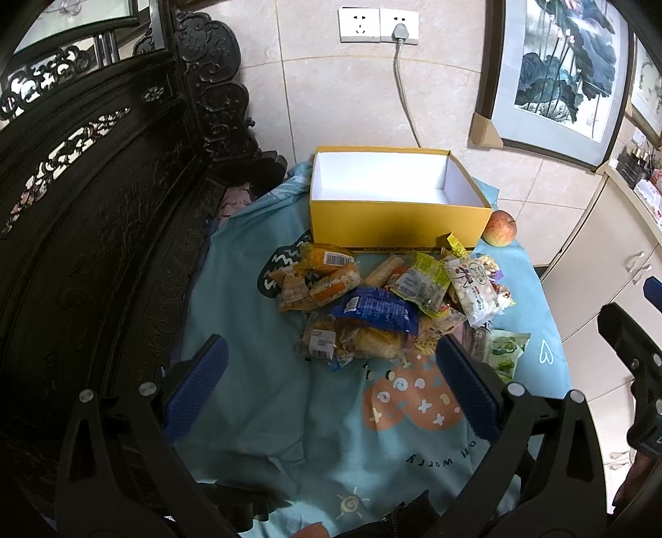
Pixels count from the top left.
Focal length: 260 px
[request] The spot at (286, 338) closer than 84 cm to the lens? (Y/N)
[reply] Y.
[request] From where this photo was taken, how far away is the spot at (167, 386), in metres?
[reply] 0.06 m.
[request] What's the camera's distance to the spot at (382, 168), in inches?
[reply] 22 in.
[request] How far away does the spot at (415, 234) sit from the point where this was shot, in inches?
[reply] 17 in.
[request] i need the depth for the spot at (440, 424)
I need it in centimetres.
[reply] 28 cm.
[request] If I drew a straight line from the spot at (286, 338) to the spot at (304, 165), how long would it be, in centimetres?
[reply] 44 cm.
